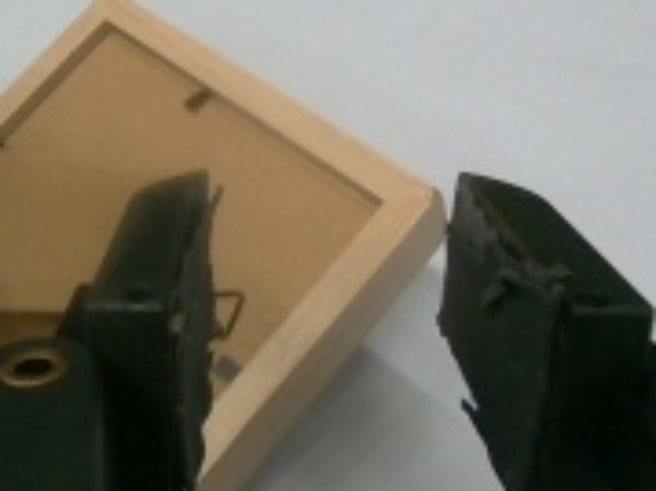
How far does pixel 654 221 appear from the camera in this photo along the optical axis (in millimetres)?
260

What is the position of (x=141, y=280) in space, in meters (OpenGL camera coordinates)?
(-0.018, -0.003, -0.074)

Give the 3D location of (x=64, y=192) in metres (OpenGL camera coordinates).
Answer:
(-0.062, 0.012, -0.181)

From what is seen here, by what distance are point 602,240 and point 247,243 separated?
12.6 cm

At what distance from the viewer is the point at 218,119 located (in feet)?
0.653

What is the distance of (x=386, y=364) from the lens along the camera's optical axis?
0.226 m

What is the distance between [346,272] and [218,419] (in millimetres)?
41

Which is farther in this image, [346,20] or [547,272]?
[346,20]

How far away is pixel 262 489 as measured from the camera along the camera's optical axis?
0.664 ft

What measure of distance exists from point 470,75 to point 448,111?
0.023 m

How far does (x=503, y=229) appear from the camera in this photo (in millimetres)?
87

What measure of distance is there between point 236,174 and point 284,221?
0.061 feet

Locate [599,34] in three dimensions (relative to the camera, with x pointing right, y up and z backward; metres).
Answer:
(0.105, 0.083, -0.319)

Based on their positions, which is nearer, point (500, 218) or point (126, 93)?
point (500, 218)

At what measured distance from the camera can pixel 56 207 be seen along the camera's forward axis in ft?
0.586

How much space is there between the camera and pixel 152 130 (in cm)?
20.3

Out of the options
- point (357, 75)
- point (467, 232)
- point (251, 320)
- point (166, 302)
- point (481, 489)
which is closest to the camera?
point (166, 302)

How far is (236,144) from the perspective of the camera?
195mm

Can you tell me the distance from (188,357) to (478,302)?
3.3cm

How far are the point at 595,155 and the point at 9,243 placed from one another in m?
0.196

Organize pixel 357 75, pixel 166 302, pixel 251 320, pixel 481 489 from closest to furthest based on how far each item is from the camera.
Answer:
pixel 166 302
pixel 251 320
pixel 481 489
pixel 357 75

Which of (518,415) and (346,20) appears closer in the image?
(518,415)

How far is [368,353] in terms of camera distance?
8.97 inches
